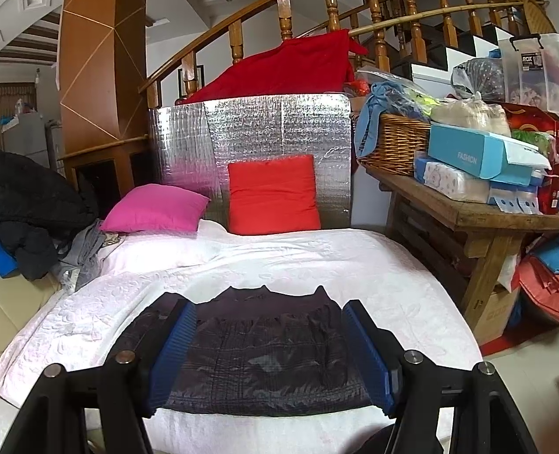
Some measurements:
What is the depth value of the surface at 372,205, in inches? Approx. 53.6 in.
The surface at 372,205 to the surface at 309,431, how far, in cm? Approx. 119.1 cm.
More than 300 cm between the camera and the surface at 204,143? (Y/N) N.
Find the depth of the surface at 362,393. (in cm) Approx. 35.9 cm.
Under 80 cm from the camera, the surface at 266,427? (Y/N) Y.
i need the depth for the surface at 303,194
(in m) Approx. 1.175 m.
